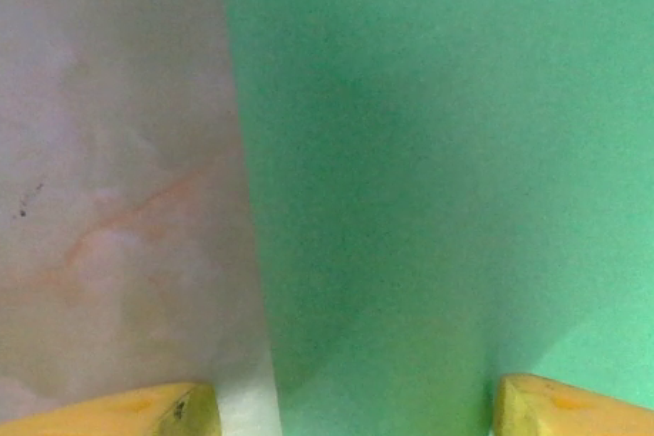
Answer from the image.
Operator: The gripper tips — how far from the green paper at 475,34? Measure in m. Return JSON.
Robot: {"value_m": 0.058}
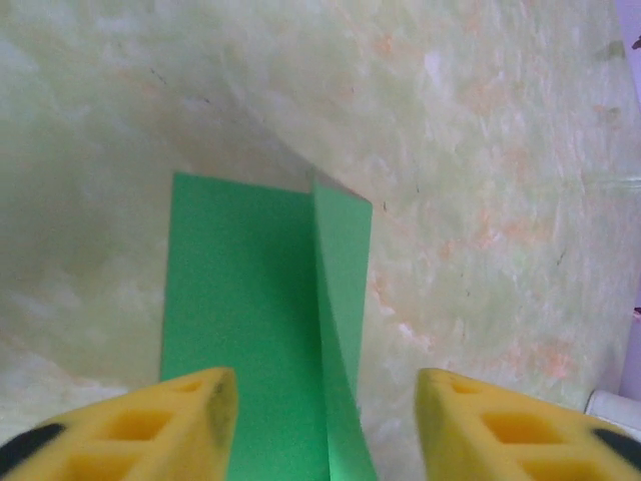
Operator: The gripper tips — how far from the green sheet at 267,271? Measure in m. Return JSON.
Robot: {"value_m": 0.067}
